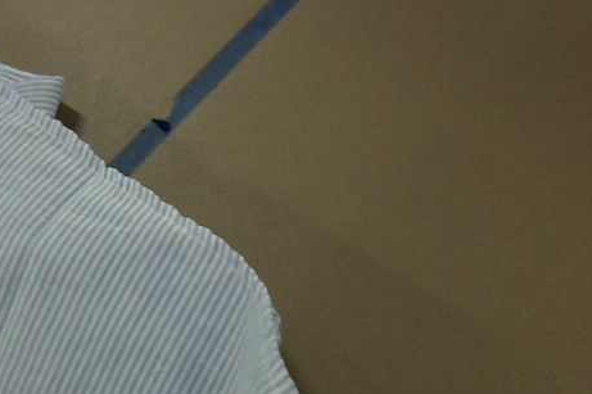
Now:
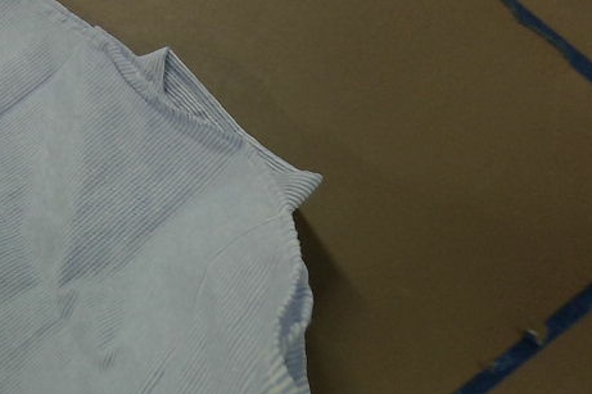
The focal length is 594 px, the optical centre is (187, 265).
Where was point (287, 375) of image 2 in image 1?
moved
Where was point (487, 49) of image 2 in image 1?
out of view
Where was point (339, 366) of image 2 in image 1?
out of view
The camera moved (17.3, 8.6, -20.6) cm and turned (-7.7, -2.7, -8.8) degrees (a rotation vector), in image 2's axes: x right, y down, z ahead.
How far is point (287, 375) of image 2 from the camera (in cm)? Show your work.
Same point in image 1: it moved, so can't triangulate
Estimated depth ~ 18.9 cm
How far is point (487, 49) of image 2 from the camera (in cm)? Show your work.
Same point in image 1: out of view, so can't triangulate
Estimated depth ~ 34.8 cm
